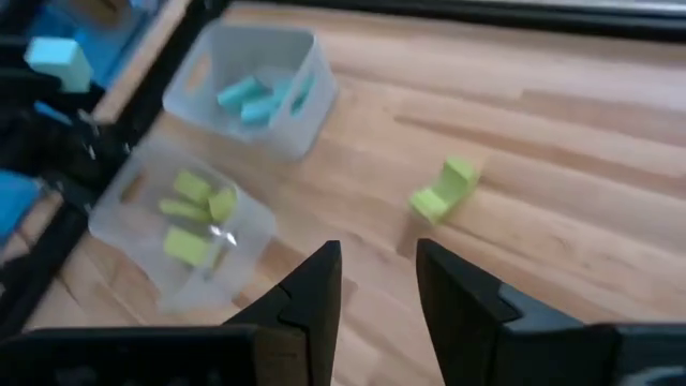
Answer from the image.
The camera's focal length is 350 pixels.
[request] Tell me if the spot at pixel (466, 255) is nearer to the camera than 60 centimetres. (yes/no)
[reply] Yes.
[request] Is it the spot at pixel (205, 232) or the spot at pixel (487, 300) that's closer to the camera?
[reply] The spot at pixel (487, 300).
[request] please estimate depth for the spot at pixel (72, 239)
No need to be exact. Don't use digits.
[reply] Fifty-four centimetres.
[request] What is the distance between the camera and the spot at pixel (600, 53)? No need to be exact. Don't use digits.
[reply] Thirty-three centimetres.
[request] Is distance camera to the spot at pixel (612, 84) smaller than 56 centimetres? (yes/no)
[reply] Yes.
[request] Estimate the distance that separates the spot at pixel (205, 232) and the spot at pixel (72, 239). No need to be exact. Don't use digits.
[reply] Twenty-seven centimetres.
[request] Let me know the depth of the spot at pixel (178, 165). No need to be exact. Don't use digits.
[reply] Forty-nine centimetres.
